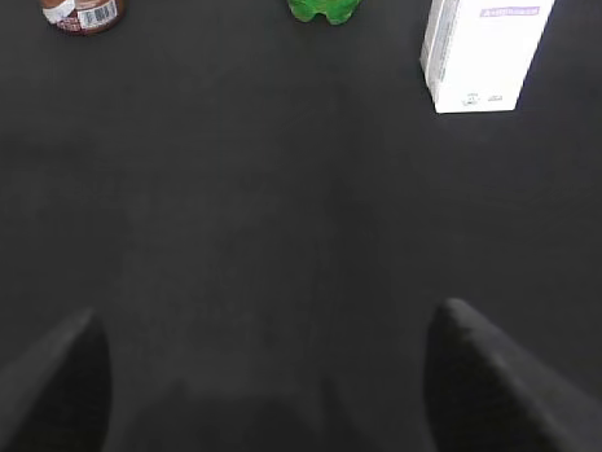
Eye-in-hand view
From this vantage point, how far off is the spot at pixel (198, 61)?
404 millimetres
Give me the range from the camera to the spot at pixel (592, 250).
318 millimetres
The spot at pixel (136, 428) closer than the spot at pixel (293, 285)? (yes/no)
Yes
